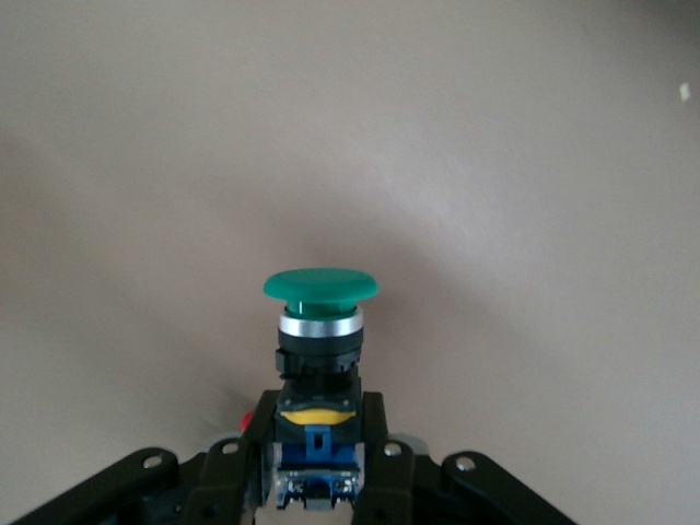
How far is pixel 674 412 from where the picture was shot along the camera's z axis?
1.032 feet

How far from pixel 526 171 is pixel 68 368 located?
411 millimetres

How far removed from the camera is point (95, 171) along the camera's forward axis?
1.121 feet

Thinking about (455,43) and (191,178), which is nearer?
(455,43)

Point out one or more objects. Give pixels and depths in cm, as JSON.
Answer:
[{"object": "button", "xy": [319, 327], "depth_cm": 13.7}]

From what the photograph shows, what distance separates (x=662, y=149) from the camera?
0.965ft

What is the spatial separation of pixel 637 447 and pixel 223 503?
13.70 inches

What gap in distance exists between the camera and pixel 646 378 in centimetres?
31.4

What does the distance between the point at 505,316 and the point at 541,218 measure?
0.078 metres

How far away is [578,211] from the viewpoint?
0.305m

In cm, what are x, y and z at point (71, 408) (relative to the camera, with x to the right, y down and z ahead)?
(-24.8, 12.7, 37.0)

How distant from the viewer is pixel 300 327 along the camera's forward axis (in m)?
0.139

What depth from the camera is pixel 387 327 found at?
1.084 ft

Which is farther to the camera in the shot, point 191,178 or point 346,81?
point 191,178

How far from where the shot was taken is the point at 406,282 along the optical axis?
12.79 inches

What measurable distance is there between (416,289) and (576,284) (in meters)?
0.118

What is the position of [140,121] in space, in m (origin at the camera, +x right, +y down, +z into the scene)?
(-0.168, -0.113, 0.333)
